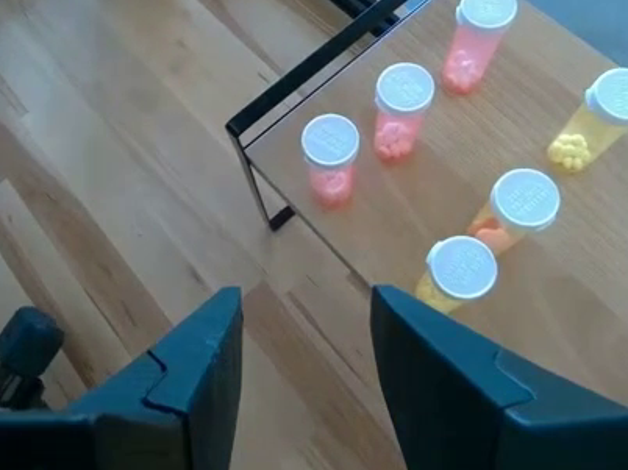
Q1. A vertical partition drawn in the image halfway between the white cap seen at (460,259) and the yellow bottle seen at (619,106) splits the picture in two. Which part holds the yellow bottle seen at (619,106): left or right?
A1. right

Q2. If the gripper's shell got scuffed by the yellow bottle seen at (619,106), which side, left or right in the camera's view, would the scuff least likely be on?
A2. left

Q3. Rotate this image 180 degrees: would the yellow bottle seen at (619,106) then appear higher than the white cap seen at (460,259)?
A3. no

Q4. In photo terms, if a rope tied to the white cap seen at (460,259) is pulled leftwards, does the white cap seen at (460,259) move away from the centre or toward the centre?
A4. toward the centre

